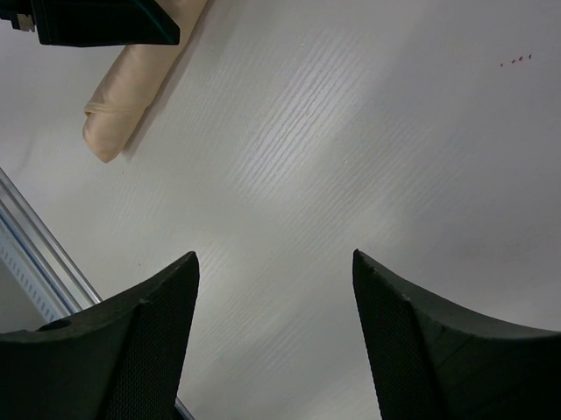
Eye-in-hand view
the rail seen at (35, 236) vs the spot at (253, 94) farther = rail seen at (35, 236)
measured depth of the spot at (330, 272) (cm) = 25.5
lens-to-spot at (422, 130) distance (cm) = 20.6
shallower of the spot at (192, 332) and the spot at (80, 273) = spot at (192, 332)
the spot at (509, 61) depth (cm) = 17.8
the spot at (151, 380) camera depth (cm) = 9.5
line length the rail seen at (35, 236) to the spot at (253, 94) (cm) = 38.1
